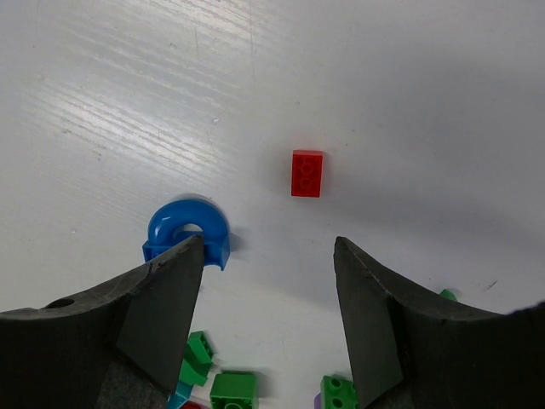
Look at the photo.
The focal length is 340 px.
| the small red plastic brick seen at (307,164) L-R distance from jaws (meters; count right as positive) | 0.020 |
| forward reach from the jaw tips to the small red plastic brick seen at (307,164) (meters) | 0.049 |
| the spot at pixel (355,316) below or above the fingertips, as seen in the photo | below |
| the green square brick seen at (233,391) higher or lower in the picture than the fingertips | lower |
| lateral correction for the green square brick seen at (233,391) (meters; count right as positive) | -0.027 |
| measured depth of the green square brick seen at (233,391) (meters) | 0.240 |
